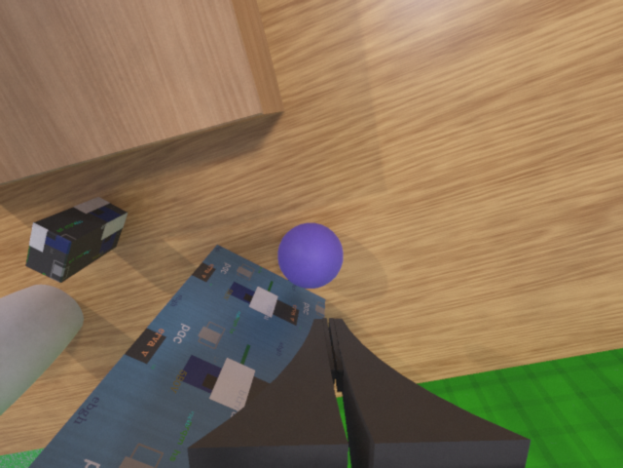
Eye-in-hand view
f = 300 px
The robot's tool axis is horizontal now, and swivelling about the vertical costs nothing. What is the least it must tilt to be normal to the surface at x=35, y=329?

6°.

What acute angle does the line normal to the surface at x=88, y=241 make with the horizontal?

0°.

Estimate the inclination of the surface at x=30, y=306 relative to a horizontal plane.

82°.

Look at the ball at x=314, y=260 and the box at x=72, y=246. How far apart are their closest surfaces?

4.5 inches.

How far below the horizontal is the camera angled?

66°.

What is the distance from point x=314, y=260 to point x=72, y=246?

5.6 inches.

